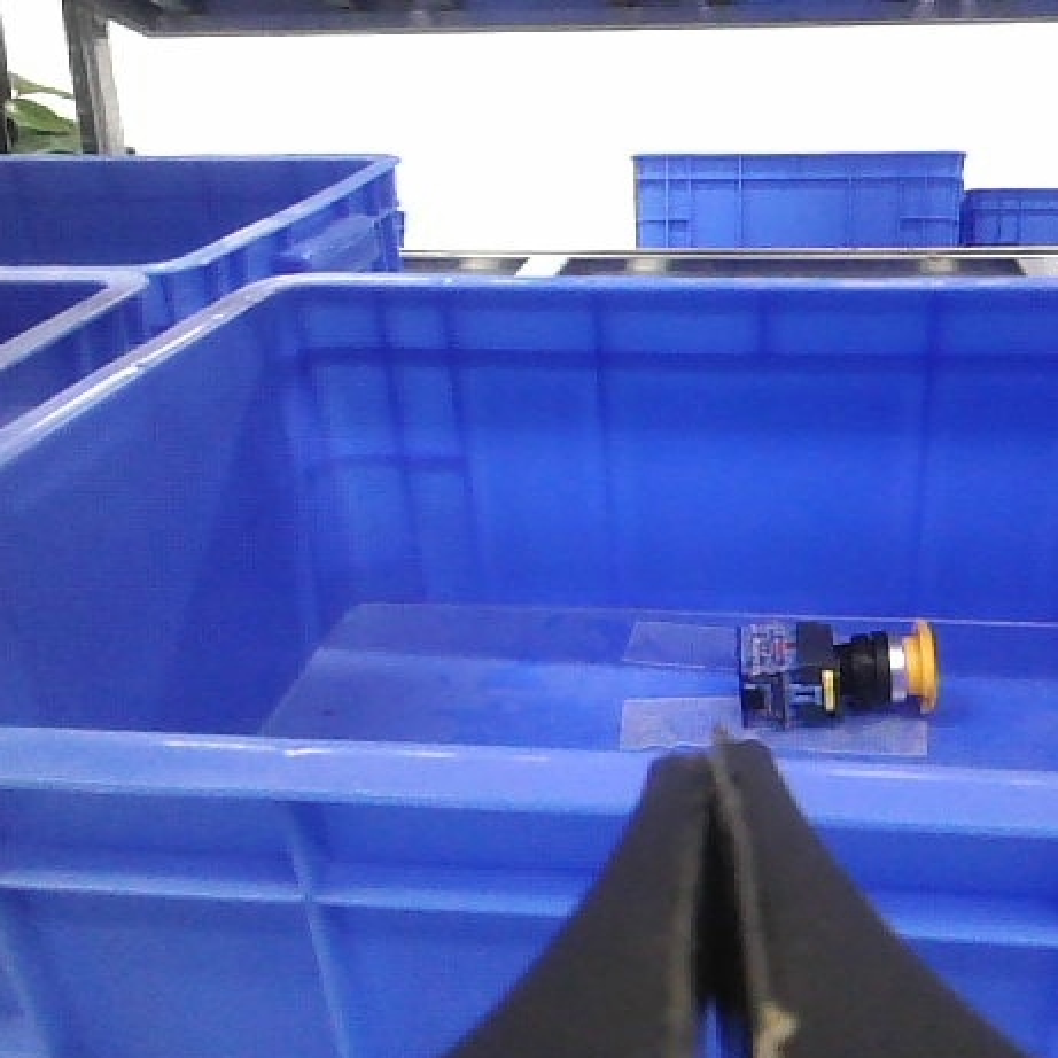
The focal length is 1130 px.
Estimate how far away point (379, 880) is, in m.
0.20
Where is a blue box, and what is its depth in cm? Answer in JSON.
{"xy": [216, 246], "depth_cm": 55.4}
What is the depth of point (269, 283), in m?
0.48
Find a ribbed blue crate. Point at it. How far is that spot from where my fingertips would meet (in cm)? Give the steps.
Where the fingertips would meet: pixel (719, 834), depth ≈ 11.7 cm
Ribbed blue crate: pixel (756, 200), depth ≈ 152.3 cm
Ahead = object depth - fingertip depth = 152.3 - 11.7 = 140.6 cm
Right of the fingertips ≈ 8.5 cm
Down from the fingertips ≈ -46.7 cm
Distance = sqrt(ahead^2 + right^2 + down^2) = sqrt(140.6^2 + 8.5^2 + (-46.7)^2) = 148.4 cm
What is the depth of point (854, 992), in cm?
7.2
